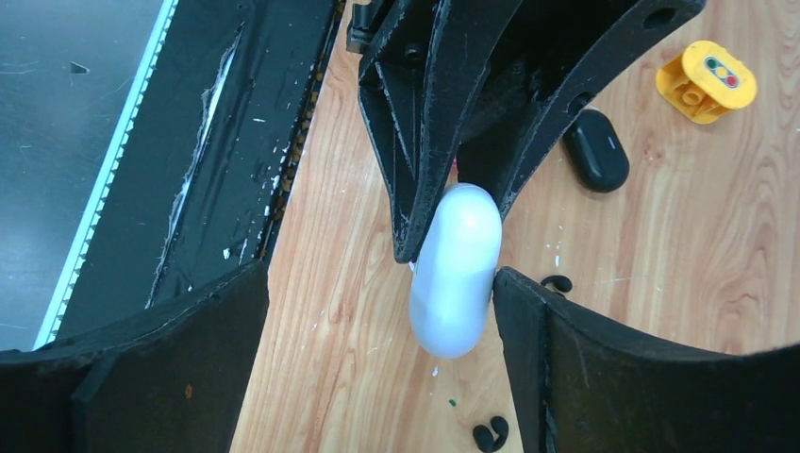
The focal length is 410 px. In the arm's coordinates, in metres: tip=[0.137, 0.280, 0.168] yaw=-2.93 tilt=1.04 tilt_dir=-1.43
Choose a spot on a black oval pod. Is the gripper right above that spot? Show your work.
Black oval pod: pixel (595, 151)
Spot straight below the gripper: (368, 281)
Offset right in the picture ≈ 0.170 m
Offset up in the picture ≈ 0.094 m
Picture right, in the arm's axes = (cos(yaw), sin(yaw)) = (cos(-2.93), sin(-2.93)) = (-0.978, -0.210)
Picture up, in the arm's axes = (-sin(yaw), cos(yaw)) = (0.210, -0.978)
Move = offset right · picture right + offset up · picture up = 0.170 · (-0.978, -0.210) + 0.094 · (0.210, -0.978) = (-0.147, -0.128) m
Target = tip + move = (0.137, 0.280) + (-0.147, -0.128) = (-0.010, 0.152) m
Distance to move = √((-0.147)² + (-0.128)²) = 0.195 m
Lined up (within 0.02 m)? 0.195 ≥ 0.02, so no
